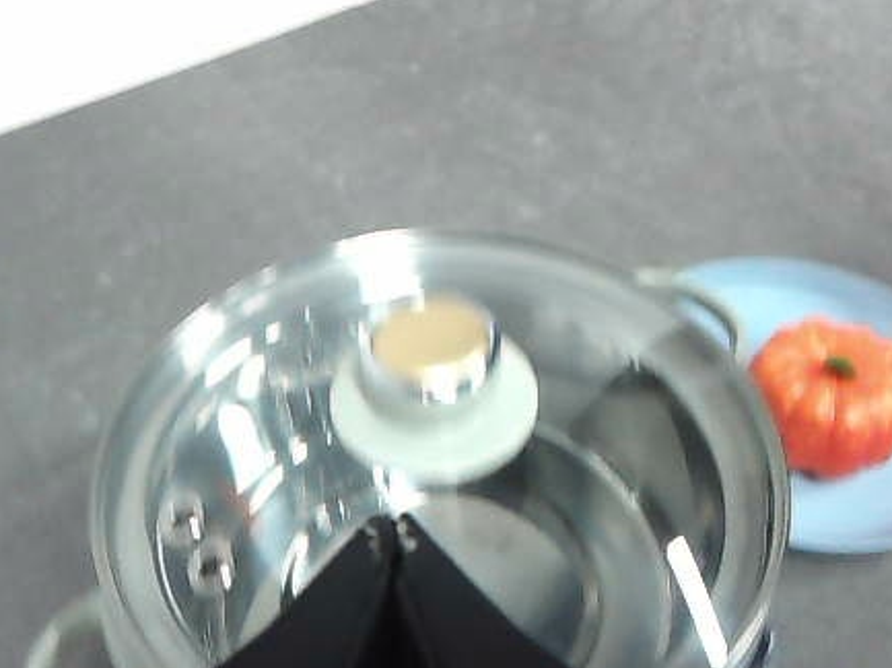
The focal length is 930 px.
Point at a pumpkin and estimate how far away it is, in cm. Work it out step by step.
Pixel: (839, 384)
Endpoints: (811, 319), (872, 465)
Span in the image = √((872 - 811)² + (465 - 319)²) = 158 px
Real span ≈ 7.8 cm
Distance from the camera = focal length · real span / span in the image = 930 · 7.8 / 158 = 45.9 cm
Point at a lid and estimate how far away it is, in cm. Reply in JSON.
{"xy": [495, 390], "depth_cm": 29.7}
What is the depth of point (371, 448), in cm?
29.9
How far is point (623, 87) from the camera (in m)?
0.756
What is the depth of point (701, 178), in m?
0.665
